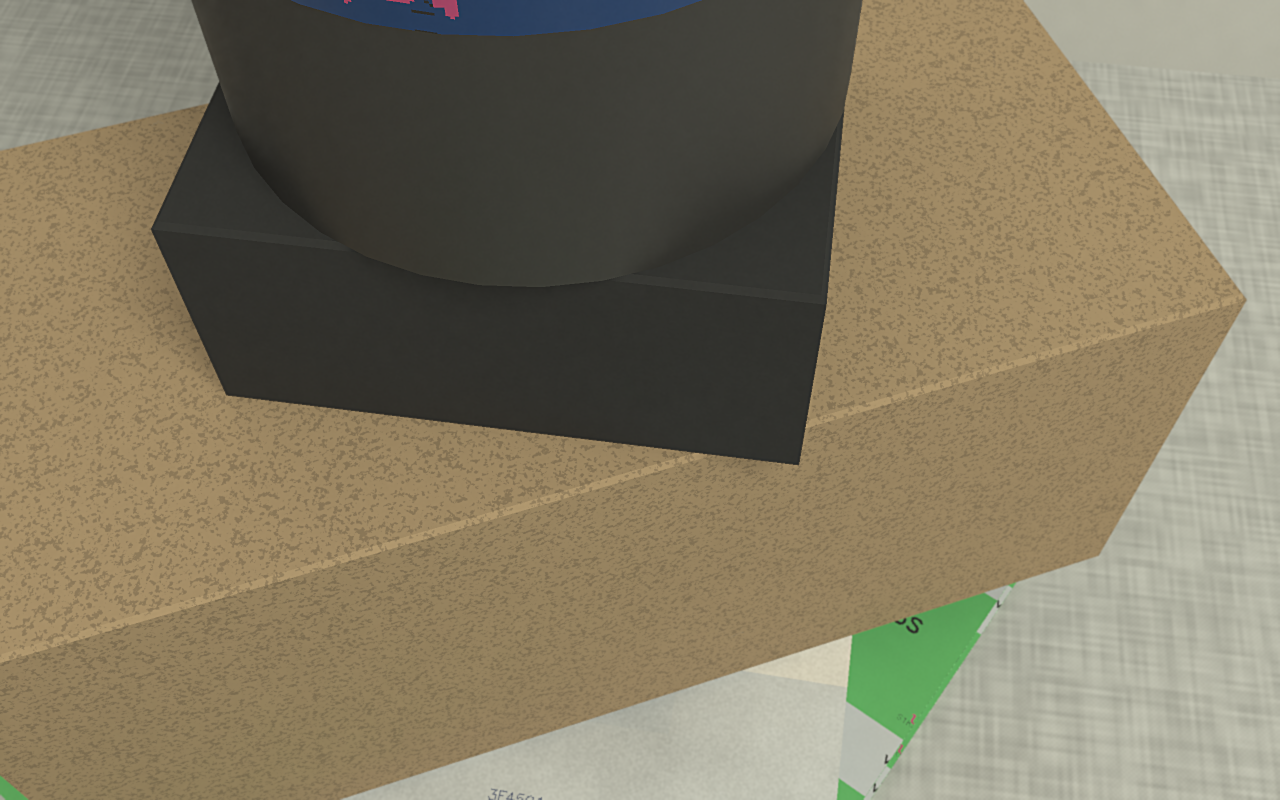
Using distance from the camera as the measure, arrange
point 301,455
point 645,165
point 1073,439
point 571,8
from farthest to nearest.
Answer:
point 1073,439 → point 301,455 → point 645,165 → point 571,8

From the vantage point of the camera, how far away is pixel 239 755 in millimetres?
234

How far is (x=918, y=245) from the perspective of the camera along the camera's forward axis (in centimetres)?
22.5

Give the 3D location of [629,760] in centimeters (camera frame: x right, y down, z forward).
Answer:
(-0.2, 7.1, 26.9)

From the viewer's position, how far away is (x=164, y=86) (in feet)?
1.387

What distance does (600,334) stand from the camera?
0.181 meters

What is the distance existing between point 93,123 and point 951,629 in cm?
29.3

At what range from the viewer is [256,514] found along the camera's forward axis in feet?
0.649

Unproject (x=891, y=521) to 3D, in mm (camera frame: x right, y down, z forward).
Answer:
(45, 22, 244)

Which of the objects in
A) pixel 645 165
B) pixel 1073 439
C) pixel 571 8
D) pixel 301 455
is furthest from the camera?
pixel 1073 439

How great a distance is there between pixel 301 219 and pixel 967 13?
5.58 inches

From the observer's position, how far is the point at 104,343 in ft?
0.706

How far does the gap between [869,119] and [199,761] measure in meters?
0.160

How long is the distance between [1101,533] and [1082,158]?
0.280 ft

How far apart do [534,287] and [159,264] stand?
0.082 meters

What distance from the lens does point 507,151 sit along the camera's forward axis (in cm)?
15.1

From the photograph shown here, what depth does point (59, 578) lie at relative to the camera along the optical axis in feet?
0.630

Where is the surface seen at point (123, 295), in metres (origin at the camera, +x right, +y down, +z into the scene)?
(-0.083, -0.017, 0.221)

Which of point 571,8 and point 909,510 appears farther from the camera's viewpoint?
point 909,510

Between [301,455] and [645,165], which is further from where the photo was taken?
[301,455]

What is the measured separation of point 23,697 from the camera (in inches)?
7.68

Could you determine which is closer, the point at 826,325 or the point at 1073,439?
the point at 826,325

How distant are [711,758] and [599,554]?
0.072 meters
